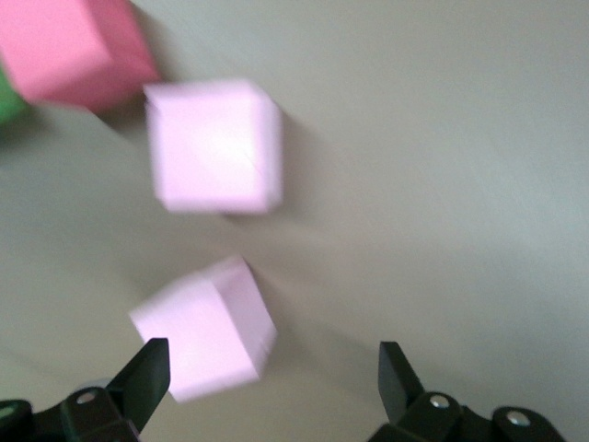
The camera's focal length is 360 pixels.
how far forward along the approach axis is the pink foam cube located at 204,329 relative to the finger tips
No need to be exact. Approx. 50 millimetres
